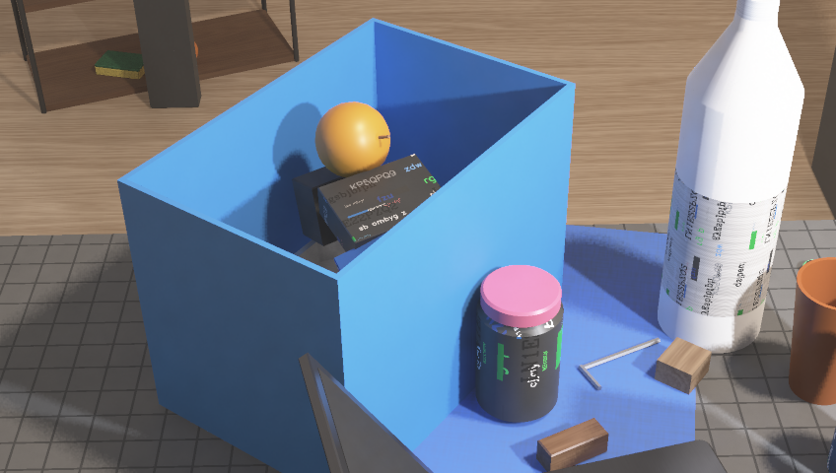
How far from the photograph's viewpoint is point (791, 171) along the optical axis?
257.8 centimetres

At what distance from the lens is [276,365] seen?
0.915 metres

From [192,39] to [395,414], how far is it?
6.325ft

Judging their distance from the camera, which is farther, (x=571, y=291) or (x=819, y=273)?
(x=571, y=291)

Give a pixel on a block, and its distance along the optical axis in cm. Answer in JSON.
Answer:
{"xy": [682, 366], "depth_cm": 104.4}

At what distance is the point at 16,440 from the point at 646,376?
0.510 m

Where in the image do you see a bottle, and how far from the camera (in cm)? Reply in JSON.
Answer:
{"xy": [731, 183], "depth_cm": 98.6}

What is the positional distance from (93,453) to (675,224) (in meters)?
0.497

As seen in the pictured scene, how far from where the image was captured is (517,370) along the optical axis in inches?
38.75

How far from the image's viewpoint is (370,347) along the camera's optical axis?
888 mm

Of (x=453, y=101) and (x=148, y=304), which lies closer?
(x=148, y=304)

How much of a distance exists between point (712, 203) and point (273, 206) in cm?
35.7

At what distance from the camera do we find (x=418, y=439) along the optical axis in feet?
3.291

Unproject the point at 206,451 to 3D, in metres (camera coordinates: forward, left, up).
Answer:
(1.008, 0.165, -0.168)

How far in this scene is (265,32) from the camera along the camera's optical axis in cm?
305.7

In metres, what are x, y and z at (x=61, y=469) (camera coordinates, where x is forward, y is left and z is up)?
(0.996, 0.275, -0.180)

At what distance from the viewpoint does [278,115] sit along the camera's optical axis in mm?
1040

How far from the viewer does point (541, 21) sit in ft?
10.205

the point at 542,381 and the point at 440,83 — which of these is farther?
the point at 440,83
